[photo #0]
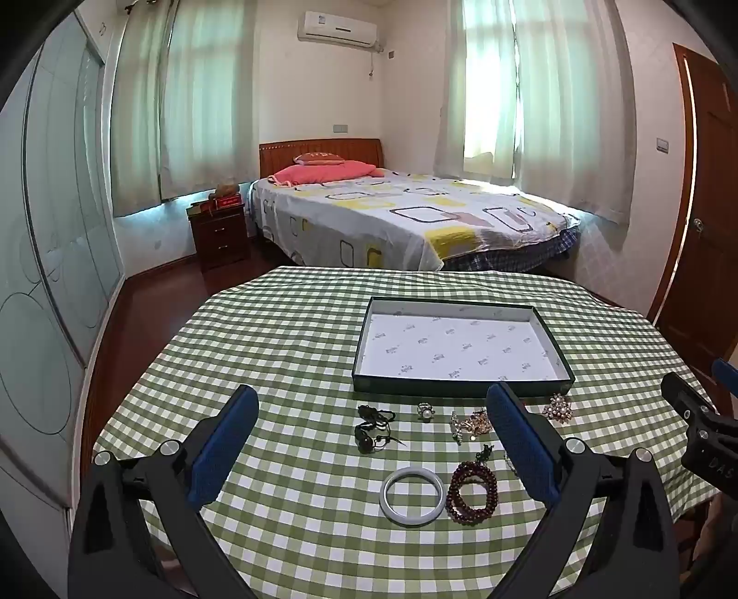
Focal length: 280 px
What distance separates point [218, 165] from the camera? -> 6.3 feet
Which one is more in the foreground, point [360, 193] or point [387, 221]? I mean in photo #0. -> point [387, 221]
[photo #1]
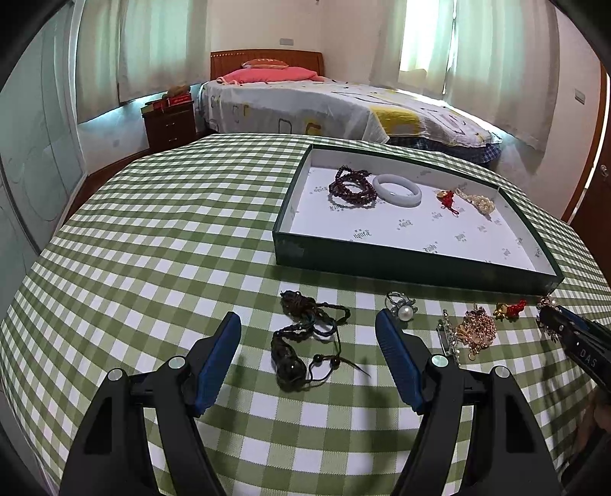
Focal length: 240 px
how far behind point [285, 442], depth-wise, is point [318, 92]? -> 1.7 feet
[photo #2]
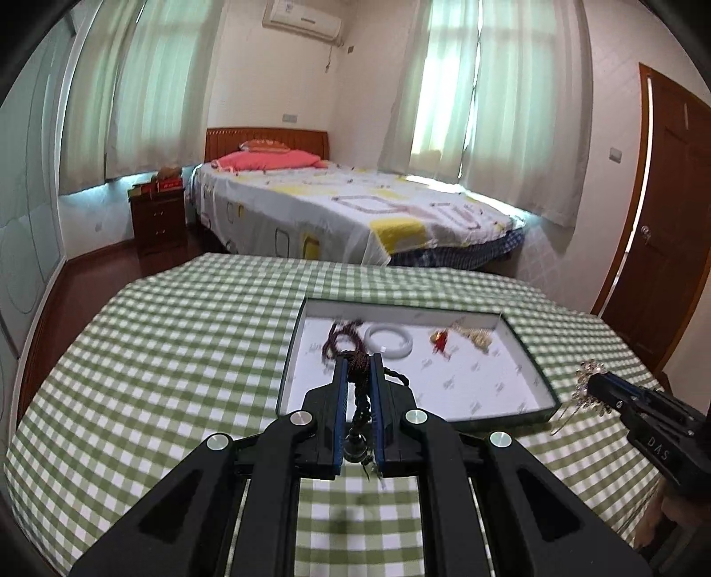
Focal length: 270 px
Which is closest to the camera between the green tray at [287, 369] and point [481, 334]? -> the green tray at [287, 369]
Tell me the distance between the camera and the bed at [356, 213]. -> 2.5 feet
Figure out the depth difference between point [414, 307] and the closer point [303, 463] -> 1.2 feet
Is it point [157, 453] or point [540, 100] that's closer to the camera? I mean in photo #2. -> point [157, 453]
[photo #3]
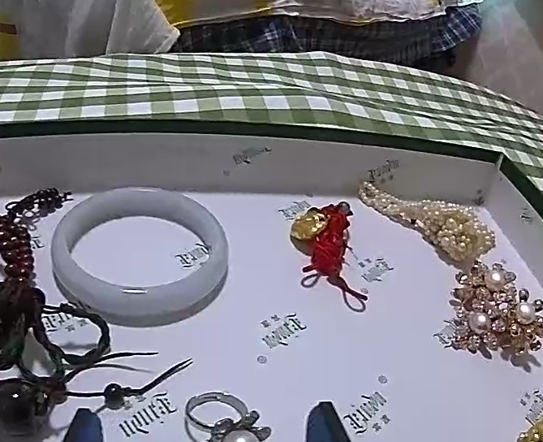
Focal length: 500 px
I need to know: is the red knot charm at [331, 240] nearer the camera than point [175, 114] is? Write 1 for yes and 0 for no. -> 1
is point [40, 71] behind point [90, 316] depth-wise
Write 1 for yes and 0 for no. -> 1
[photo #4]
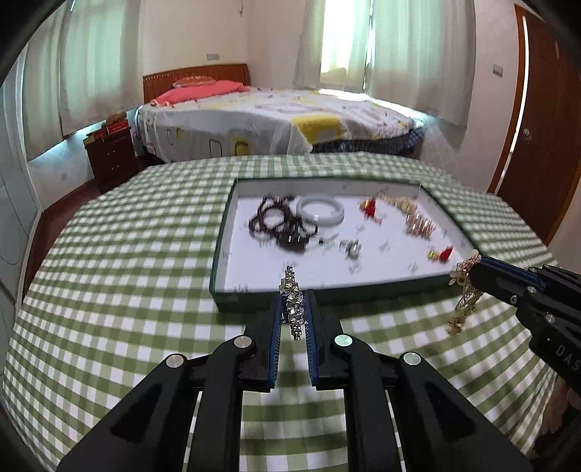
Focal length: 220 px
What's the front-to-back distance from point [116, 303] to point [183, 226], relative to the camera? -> 0.3 feet
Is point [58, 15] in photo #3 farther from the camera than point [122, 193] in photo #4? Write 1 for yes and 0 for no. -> 1
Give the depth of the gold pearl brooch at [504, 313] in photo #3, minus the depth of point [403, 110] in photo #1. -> -1.2 feet
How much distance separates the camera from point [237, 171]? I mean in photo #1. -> 1.0 feet
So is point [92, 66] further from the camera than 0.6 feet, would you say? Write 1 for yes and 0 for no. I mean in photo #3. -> 1
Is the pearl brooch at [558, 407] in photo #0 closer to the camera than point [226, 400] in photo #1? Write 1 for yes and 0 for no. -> 0
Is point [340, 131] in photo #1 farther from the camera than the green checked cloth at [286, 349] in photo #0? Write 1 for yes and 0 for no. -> 1
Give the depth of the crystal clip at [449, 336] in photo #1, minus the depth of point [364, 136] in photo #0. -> -8.4 feet
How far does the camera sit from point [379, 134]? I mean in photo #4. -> 3.0 feet
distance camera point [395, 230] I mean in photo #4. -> 1.0 feet
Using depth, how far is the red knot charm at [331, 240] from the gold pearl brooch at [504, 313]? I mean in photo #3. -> 0.3 feet
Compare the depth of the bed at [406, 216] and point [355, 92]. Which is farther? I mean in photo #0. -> point [355, 92]
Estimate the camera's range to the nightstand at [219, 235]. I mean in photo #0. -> 6.3 feet
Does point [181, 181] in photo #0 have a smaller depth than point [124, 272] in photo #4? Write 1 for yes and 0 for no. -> 0
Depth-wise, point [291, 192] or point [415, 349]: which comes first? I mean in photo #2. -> point [415, 349]
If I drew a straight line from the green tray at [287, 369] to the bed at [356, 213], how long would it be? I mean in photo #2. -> 1.9 feet
